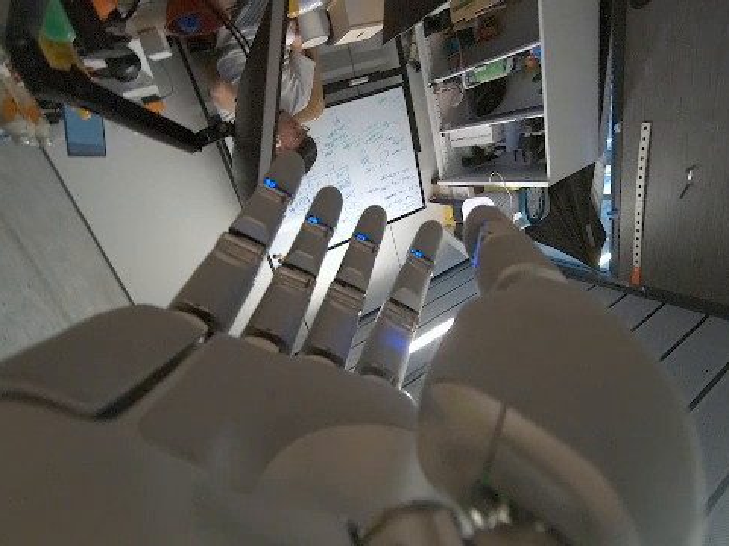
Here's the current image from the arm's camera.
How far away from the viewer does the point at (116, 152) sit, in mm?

1892 millimetres

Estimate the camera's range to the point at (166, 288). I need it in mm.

2158 millimetres

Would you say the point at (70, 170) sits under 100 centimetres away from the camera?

nope

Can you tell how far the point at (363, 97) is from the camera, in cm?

204.8 centimetres

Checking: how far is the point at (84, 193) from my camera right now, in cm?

187.4 centimetres

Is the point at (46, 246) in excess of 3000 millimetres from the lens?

nope

